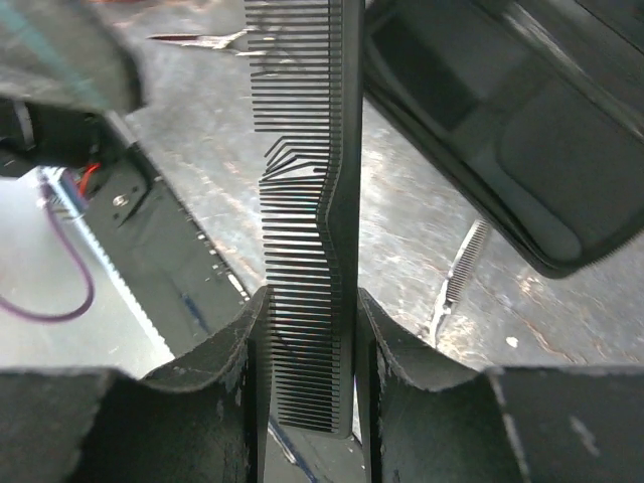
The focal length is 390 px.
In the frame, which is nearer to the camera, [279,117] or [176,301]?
[279,117]

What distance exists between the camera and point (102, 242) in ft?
1.40

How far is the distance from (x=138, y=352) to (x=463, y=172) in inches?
14.55

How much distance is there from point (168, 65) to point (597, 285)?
39.1 centimetres

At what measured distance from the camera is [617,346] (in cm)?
24.4

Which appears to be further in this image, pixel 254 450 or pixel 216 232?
pixel 216 232

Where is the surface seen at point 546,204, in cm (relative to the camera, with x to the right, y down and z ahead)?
(14.1, -2.3, 24.3)

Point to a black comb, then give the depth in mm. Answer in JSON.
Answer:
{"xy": [337, 152], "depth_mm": 102}

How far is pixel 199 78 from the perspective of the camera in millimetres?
355

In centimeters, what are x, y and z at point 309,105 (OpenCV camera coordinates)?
(-0.3, -3.5, 10.1)

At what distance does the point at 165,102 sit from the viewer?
37.4 cm

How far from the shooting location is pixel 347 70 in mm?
93

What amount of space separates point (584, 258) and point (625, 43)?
0.12 metres

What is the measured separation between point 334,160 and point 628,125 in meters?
0.22

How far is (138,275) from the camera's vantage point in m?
0.41

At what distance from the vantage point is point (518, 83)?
245mm

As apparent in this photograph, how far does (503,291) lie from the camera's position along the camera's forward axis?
268 millimetres

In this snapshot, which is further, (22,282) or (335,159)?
(22,282)
